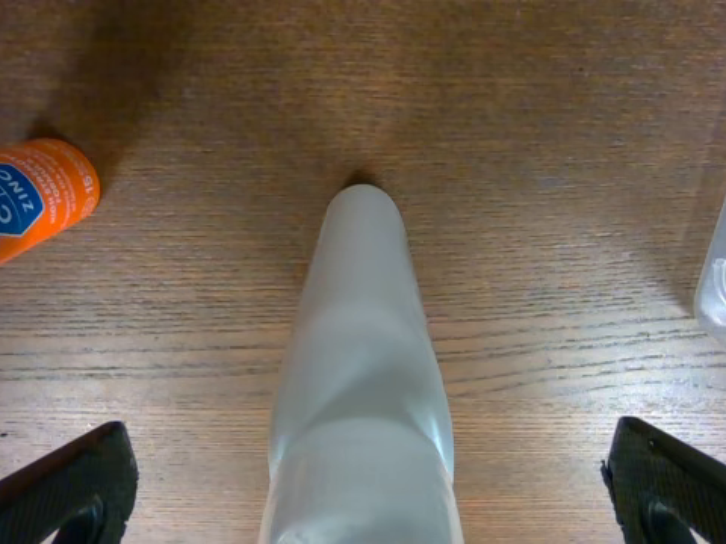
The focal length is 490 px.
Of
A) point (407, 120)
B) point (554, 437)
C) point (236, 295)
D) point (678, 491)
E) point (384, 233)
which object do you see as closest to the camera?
point (678, 491)

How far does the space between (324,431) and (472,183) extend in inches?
4.32

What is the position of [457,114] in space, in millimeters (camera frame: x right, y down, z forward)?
(30, -49, 152)

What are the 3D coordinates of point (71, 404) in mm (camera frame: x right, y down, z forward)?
(-117, 53, 198)

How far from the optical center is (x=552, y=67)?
0.480 feet

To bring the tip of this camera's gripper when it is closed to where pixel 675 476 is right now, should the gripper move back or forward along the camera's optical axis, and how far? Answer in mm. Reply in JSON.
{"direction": "back", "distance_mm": 21}

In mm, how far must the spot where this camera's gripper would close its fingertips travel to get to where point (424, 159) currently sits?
96

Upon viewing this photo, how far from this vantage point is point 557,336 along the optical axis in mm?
182

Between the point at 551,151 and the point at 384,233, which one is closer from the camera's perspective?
the point at 384,233

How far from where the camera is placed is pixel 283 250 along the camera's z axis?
17.1cm

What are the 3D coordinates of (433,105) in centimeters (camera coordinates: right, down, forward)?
(2.2, -5.2, 15.1)

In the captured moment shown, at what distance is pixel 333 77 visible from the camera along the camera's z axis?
0.488 feet

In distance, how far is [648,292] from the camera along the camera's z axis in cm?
17.3

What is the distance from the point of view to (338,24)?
143 mm

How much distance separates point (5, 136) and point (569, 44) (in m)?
0.178

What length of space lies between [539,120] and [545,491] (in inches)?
6.22

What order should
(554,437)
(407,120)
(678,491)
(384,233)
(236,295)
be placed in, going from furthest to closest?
1. (554,437)
2. (236,295)
3. (407,120)
4. (384,233)
5. (678,491)

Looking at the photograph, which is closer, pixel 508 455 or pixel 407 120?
pixel 407 120

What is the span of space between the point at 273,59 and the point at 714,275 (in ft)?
0.545

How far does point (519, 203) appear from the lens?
0.162m

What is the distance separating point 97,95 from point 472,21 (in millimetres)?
116

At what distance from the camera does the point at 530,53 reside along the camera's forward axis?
5.72 inches

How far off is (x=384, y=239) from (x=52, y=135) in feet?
0.374

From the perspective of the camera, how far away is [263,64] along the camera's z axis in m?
0.148

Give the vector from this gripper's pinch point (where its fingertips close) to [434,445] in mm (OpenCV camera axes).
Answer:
(10, -7, -18)

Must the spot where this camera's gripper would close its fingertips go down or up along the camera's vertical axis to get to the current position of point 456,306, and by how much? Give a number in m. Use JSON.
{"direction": "up", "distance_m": 0.022}

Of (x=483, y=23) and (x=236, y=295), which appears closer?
(x=483, y=23)
